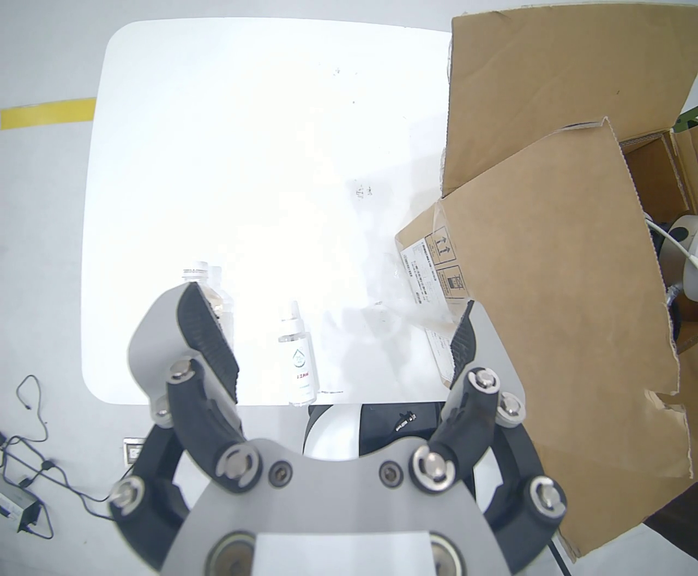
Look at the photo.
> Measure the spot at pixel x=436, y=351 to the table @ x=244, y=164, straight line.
39.2 centimetres
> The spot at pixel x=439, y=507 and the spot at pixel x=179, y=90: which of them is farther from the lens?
The spot at pixel x=179, y=90
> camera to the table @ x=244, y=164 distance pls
37.7 centimetres
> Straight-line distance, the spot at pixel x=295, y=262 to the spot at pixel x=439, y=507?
35.0 centimetres
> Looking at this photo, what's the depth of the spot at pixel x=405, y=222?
39.3 centimetres
